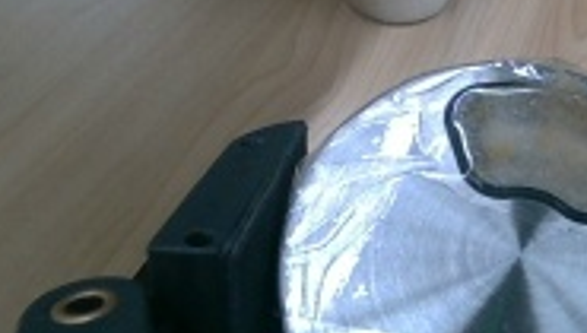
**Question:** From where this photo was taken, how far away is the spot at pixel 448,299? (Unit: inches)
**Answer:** The spot at pixel 448,299 sits about 3.0 inches away.

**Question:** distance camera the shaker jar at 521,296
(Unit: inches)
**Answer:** Maybe 3.0 inches.

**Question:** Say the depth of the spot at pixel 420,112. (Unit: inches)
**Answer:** 3.5 inches from the camera.

